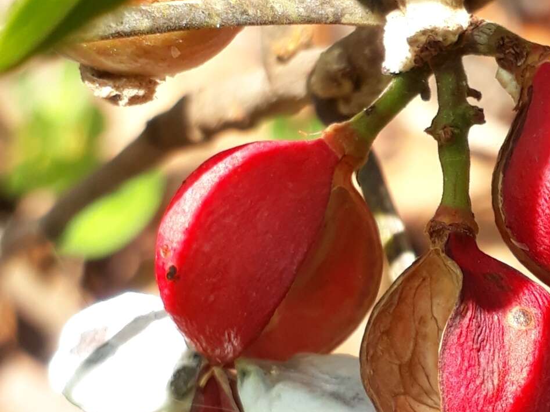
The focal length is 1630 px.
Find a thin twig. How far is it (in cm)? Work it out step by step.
Position in the image: (244, 13)
Edge pixels: (80, 32), (389, 3)
Apparent size = √((389 − 80)² + (32 − 3)²) = 310 px
Physical size ≈ 2.6 cm
Depth = focal length × physical size ÷ apparent size = 1630 × 2.6 ÷ 310 = 13.7 cm
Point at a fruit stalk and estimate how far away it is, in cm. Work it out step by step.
Position in the image: (455, 136)
Edge pixels: (451, 59), (458, 213)
Apparent size = √((458 − 451)² + (213 − 59)²) = 154 px
Physical size ≈ 1.4 cm
Depth = focal length × physical size ÷ apparent size = 1630 × 1.4 ÷ 154 = 14.8 cm
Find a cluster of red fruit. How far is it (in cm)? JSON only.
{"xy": [434, 319], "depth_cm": 14.8}
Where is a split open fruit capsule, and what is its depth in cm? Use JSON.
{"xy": [467, 361], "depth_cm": 13.7}
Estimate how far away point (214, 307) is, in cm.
14.4
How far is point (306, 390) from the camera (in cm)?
15.5
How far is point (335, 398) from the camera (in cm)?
15.5
